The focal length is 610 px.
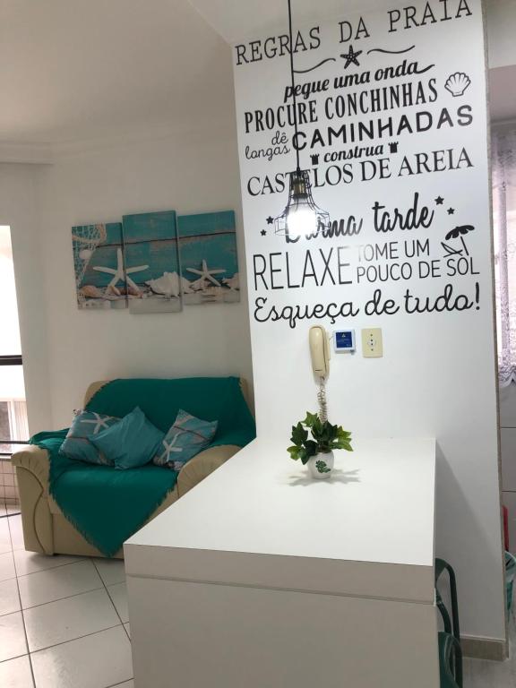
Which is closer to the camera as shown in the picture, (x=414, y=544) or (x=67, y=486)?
(x=414, y=544)

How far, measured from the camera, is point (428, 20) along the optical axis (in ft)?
7.21

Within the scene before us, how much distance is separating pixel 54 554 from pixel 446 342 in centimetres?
266

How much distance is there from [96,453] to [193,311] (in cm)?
113

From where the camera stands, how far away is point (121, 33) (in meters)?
2.57

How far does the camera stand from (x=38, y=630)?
2.81 m

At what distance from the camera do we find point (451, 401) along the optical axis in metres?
2.30

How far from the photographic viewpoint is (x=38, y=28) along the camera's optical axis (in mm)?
2490

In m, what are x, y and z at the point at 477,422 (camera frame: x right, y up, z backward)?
(0.83, -0.29, -2.28)

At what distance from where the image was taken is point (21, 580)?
332 centimetres

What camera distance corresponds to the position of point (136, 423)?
372 centimetres

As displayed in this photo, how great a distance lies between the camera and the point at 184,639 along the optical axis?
4.92 ft

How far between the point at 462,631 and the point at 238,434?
5.18 feet

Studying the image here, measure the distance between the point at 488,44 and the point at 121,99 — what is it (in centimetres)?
199

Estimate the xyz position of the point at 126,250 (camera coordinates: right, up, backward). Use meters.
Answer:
(-0.91, 0.65, -4.19)

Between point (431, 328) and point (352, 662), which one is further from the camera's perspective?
point (431, 328)

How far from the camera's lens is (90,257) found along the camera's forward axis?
430 cm

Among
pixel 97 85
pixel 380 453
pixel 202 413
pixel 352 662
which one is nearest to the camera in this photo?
pixel 352 662

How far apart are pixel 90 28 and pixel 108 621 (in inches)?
104

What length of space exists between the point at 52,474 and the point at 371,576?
259 centimetres

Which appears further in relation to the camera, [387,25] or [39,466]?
[39,466]

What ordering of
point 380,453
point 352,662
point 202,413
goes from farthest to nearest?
point 202,413 > point 380,453 > point 352,662

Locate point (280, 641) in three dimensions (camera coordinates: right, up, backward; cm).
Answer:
(5, -70, -143)
